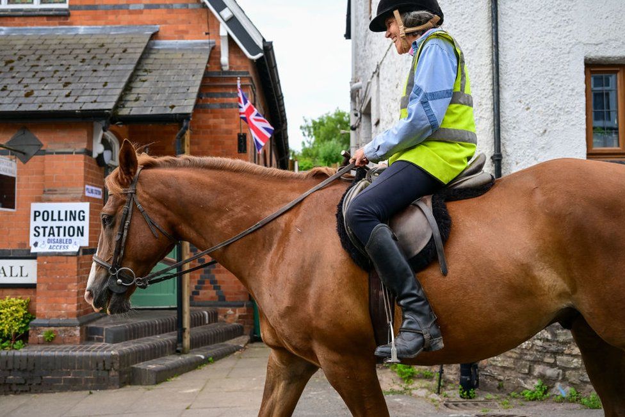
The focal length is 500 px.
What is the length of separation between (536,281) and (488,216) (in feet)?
1.39

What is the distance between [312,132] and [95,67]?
54529 millimetres

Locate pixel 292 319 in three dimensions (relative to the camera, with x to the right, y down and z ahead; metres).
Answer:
(-0.12, 0.64, 2.86)

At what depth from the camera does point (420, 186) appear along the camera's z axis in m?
2.83

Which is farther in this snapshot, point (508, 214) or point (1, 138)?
point (1, 138)

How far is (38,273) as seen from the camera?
23.0 ft

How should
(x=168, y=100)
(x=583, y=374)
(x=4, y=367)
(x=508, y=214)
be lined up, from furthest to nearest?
1. (x=168, y=100)
2. (x=4, y=367)
3. (x=583, y=374)
4. (x=508, y=214)

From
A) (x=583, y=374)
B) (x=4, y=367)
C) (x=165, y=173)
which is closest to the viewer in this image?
(x=165, y=173)

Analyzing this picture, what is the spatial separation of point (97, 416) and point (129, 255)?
3.07 meters

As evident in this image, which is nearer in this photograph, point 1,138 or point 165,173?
point 165,173

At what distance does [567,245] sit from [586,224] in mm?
150

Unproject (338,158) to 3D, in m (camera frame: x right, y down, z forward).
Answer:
(1.95, -3.75, 37.62)

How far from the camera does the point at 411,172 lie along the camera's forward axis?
2830 mm

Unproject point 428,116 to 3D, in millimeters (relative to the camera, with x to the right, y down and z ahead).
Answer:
(640, -508, 2758)

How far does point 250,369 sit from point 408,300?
16.6 ft

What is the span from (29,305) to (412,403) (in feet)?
18.1

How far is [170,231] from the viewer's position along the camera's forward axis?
11.0 feet

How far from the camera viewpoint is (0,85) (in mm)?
7543

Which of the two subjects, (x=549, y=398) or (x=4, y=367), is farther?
(x=4, y=367)

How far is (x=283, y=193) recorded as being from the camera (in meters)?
3.27

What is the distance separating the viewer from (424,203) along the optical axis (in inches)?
112

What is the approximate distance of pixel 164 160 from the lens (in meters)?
3.44

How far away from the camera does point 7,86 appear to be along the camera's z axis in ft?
24.7
